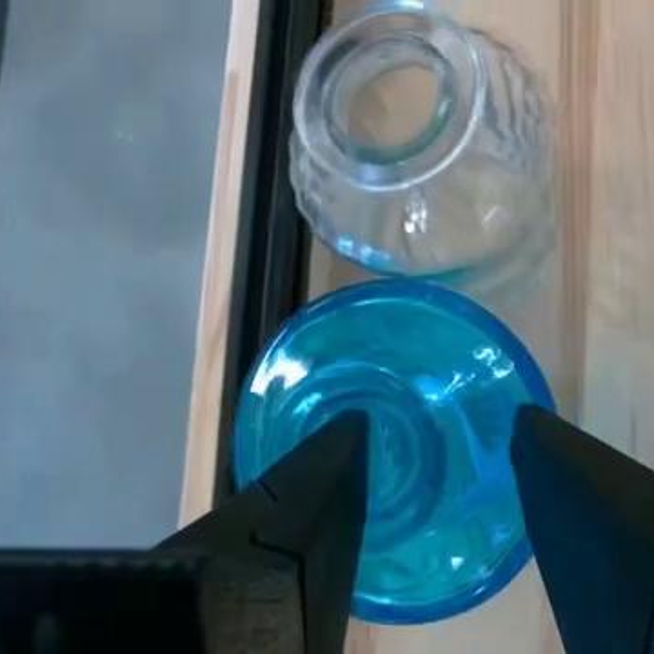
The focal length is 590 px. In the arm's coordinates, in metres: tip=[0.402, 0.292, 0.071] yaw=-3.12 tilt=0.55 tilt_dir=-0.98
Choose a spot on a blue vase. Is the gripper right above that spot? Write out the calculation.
Blue vase: pixel (395, 436)
Spot straight below the gripper: (452, 434)
Error right in the image ≈ -0.009 m
Error up in the image ≈ -0.001 m
Image right, in the arm's axes = (cos(yaw), sin(yaw)) = (cos(-3.12), sin(-3.12)) = (-1.000, -0.022)
Image up, in the arm's axes = (-sin(yaw), cos(yaw)) = (0.022, -1.000)
Move = error right * image right + error up * image up = -0.009 * (-1.000, -0.022) + (-0.001) * (0.022, -1.000) = (0.009, 0.001) m
New position = tip + move = (0.402, 0.292) + (0.009, 0.001) = (0.411, 0.293) m
Length of the move = sqrt(0.009^2 + 0.001^2) = 0.009 m
Lined up (within 0.02 m)? 0.009 < 0.02, so yes
